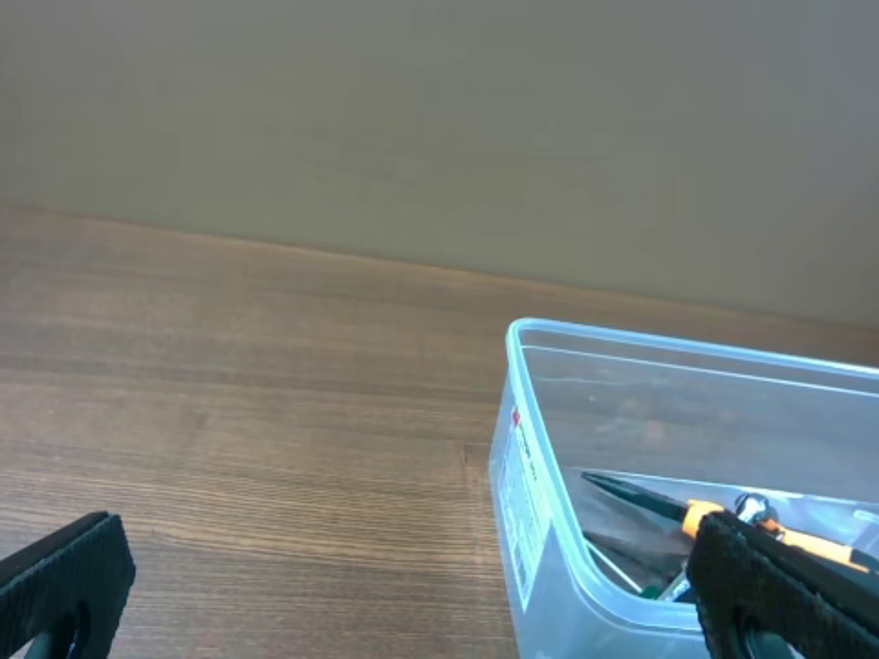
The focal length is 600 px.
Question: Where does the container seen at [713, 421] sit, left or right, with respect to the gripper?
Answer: Right.

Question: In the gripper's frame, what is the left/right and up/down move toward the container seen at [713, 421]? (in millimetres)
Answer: Right 183 mm and down 138 mm.

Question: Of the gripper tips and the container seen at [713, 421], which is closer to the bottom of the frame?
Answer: The gripper tips.

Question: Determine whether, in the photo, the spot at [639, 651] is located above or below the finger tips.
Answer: Below.

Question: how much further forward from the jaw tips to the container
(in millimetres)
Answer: 232 mm.

